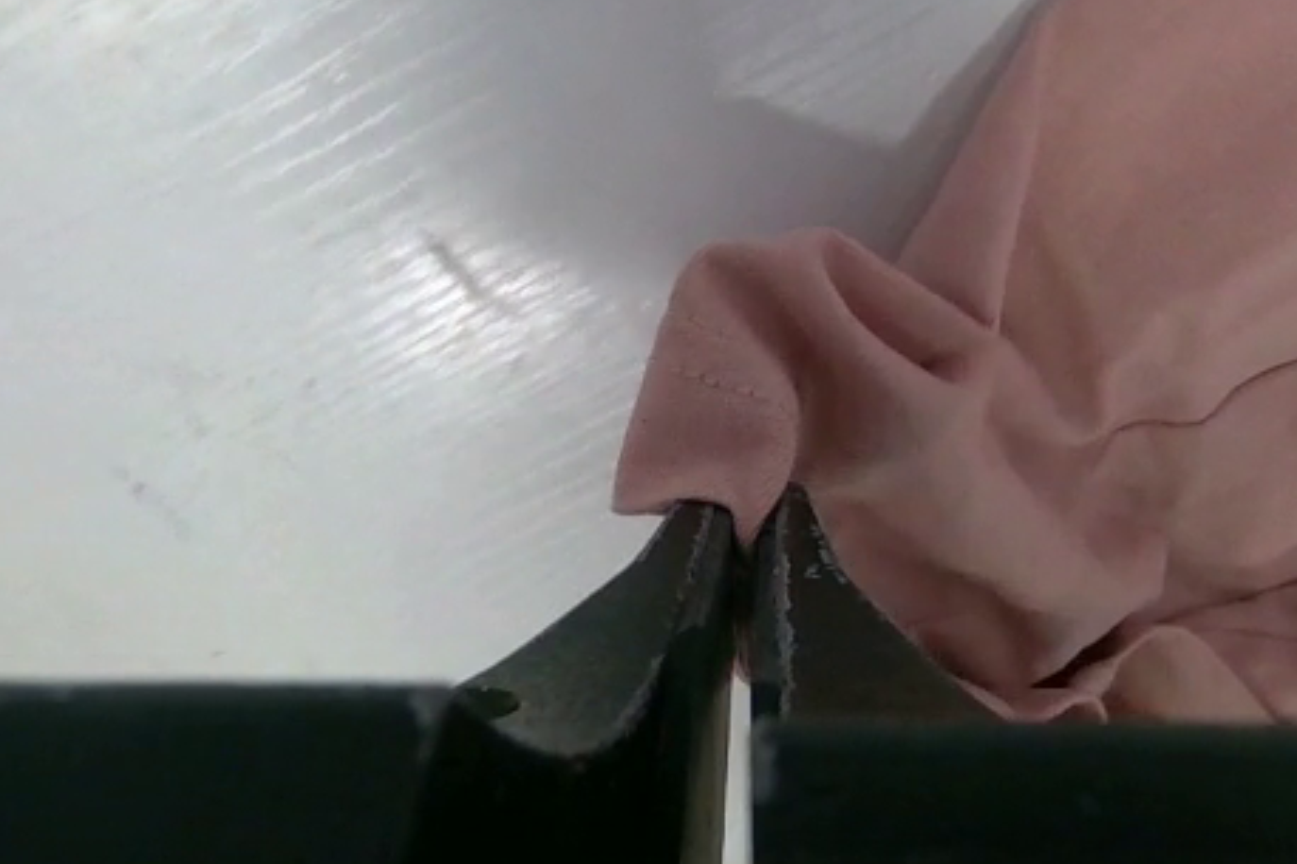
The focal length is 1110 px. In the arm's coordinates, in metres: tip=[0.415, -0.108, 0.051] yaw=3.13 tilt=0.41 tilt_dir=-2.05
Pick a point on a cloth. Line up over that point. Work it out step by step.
Cloth: pixel (1267, 389)
Where the gripper would land: (722, 366)
Error right in the picture ≈ 0.100 m
Error up in the picture ≈ -0.015 m
Picture right, in the arm's axes = (cos(yaw), sin(yaw)) = (cos(3.13), sin(3.13)) = (-1.000, 0.012)
Picture up, in the arm's axes = (-sin(yaw), cos(yaw)) = (-0.012, -1.000)
Move = error right × picture right + error up × picture up = 0.100 × (-1.000, 0.012) + (-0.015) × (-0.012, -1.000) = (-0.100, 0.016) m
New position = tip + move = (0.415, -0.108) + (-0.100, 0.016) = (0.315, -0.092) m
Distance to move = √((-0.100)² + 0.016²) = 0.101 m
Lined up already (within 0.02 m)? 0.101 ≥ 0.02, so no
